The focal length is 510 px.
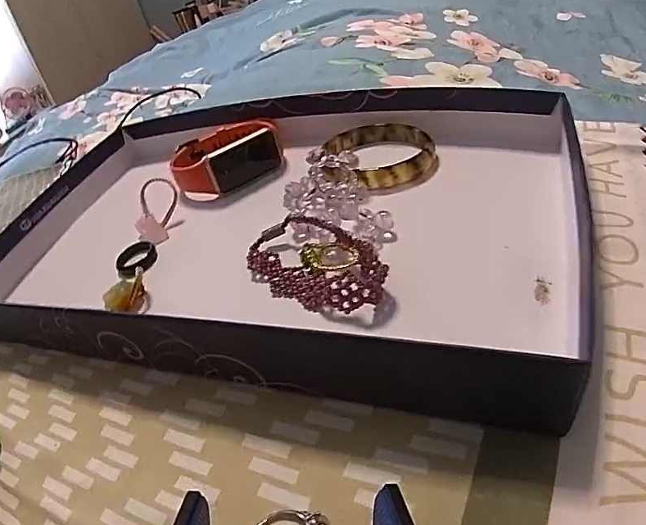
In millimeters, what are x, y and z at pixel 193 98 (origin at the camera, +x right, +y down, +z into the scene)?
(-231, -315, 889)

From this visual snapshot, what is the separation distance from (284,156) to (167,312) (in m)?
0.133

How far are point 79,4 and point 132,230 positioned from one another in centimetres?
269.7

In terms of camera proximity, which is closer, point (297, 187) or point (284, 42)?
point (297, 187)

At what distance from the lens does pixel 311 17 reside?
2.943ft

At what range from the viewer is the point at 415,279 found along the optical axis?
0.188 metres

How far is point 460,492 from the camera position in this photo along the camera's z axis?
119mm

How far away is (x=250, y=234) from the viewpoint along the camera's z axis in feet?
0.782

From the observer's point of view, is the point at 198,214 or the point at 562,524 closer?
the point at 562,524

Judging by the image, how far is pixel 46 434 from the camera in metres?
0.168

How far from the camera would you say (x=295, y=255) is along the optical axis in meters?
0.216

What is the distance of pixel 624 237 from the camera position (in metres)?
0.186

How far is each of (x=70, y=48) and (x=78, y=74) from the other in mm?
155

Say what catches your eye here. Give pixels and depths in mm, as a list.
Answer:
- white cloth strip [634,338]: 146 mm

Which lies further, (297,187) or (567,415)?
(297,187)

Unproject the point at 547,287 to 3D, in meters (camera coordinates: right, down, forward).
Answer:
(0.082, 0.006, 0.171)

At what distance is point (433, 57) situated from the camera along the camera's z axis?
0.583m

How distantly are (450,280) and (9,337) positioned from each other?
0.212 metres
